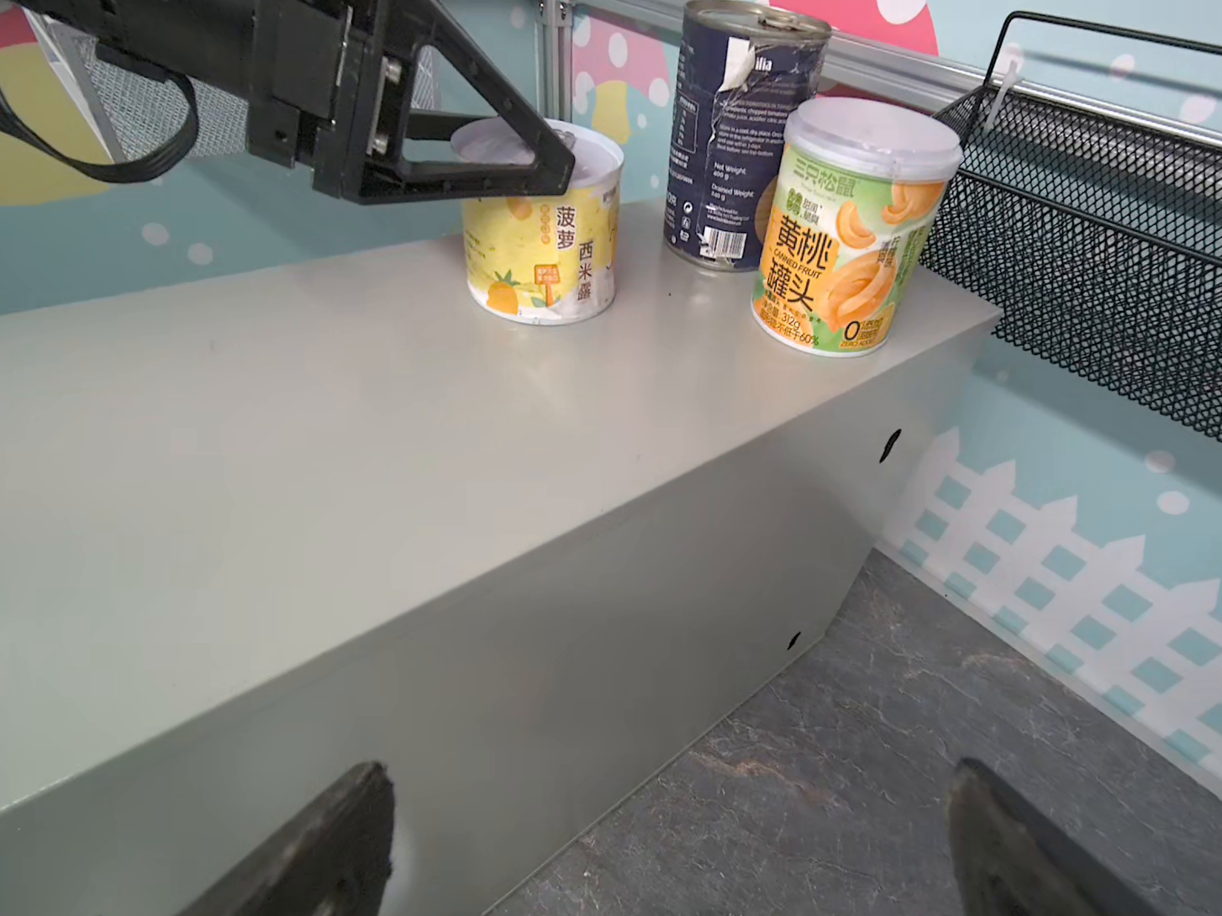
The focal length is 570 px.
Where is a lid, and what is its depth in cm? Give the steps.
Pixel: (875, 139)
Endpoints: (788, 123), (960, 154)
Apparent span = √((960 − 788)² + (154 − 123)²) = 175 px
True span ≈ 7.2 cm
Depth = focal length × true span / apparent span = 570 × 7.2 / 175 = 23.5 cm
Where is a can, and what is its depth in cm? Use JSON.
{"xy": [751, 48], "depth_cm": 25.6}
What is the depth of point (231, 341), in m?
0.233
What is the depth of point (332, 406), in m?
0.215
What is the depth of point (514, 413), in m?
0.225
